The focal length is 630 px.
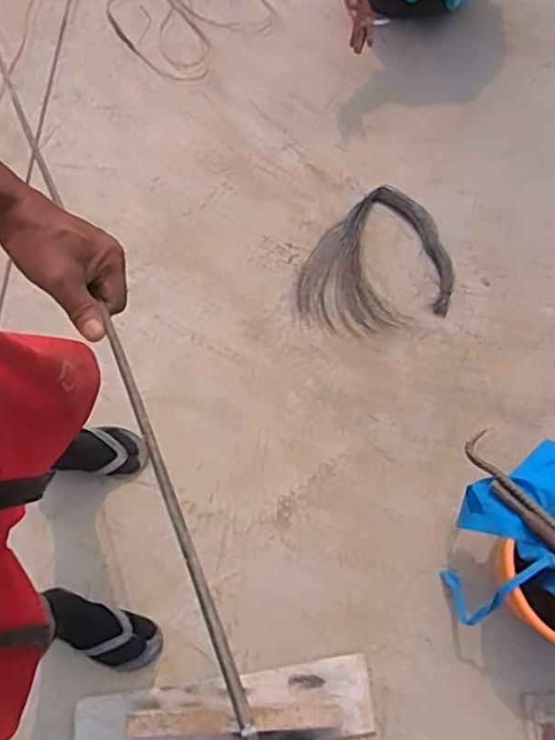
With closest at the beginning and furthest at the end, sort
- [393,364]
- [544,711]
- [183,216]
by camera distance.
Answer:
[544,711] < [393,364] < [183,216]

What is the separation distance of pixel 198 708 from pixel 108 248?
1.07m

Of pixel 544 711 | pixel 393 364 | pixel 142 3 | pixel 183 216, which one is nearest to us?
pixel 544 711

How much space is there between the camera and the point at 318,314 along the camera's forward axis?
5.474 feet

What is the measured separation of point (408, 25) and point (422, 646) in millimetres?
2114

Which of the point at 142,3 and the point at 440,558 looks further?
the point at 142,3

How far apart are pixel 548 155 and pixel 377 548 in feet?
4.58

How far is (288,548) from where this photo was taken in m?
1.40

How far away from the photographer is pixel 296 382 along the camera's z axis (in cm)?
157.8

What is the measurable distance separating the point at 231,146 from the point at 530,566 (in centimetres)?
144.6

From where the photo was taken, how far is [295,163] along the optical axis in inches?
75.63

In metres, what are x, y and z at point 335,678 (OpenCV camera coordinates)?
(0.119, 0.629, 1.271)

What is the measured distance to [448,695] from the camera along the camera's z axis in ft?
4.21

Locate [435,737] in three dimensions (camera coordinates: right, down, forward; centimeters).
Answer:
(31.8, 74.4, 125.9)

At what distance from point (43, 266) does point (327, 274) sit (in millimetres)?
1300

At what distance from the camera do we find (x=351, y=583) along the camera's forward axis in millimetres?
1375

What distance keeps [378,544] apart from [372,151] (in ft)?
3.92

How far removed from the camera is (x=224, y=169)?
6.175ft

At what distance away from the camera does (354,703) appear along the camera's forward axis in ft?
4.15

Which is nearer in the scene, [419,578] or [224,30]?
[419,578]

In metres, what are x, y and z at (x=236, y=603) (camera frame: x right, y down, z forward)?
(-0.089, 0.508, 1.357)

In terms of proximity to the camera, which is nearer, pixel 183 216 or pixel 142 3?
pixel 183 216

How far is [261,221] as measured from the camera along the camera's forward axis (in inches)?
71.45
